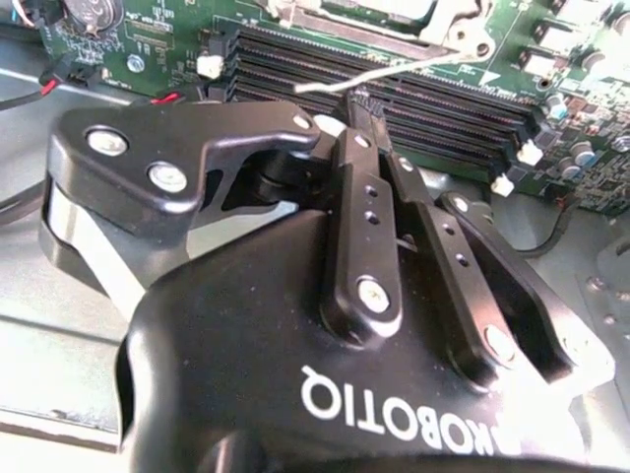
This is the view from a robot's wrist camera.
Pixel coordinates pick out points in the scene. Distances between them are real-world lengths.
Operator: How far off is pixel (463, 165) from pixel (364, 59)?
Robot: Estimated: 7.4 cm.
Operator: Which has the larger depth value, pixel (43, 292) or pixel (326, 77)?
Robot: Pixel (326, 77) is the farther one.
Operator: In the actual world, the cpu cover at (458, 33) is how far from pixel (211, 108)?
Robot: About 10.8 cm.
